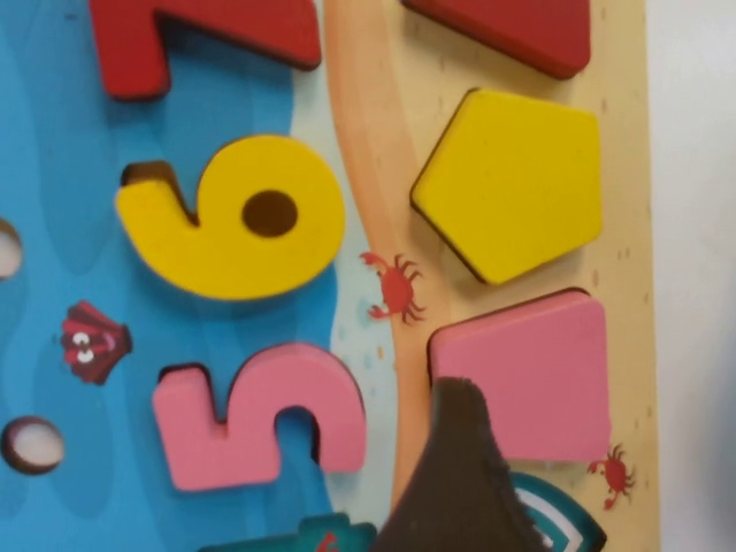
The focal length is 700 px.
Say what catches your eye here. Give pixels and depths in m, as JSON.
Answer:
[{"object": "yellow pentagon", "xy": [511, 183], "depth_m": 0.128}]

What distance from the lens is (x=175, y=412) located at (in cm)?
13.1

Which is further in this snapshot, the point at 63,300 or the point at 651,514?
the point at 651,514

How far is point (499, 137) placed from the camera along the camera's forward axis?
0.126m

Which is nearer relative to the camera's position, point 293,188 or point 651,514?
point 293,188

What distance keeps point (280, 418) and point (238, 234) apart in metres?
0.039

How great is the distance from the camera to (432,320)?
13.8cm

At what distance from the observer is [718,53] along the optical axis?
13.7 centimetres

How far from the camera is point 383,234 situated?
0.134 meters

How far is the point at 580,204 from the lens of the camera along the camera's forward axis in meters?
0.129

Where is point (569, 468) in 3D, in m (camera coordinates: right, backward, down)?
(0.042, -0.148, 0.039)

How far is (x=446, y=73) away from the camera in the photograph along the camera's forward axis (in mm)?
130

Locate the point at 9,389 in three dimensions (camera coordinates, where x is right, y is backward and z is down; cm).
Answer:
(-6.9, -13.4, 2.0)

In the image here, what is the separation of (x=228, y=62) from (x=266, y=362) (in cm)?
5.5

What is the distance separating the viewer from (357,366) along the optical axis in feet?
0.455

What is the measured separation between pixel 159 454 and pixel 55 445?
20 millimetres

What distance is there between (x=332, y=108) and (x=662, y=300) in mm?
79
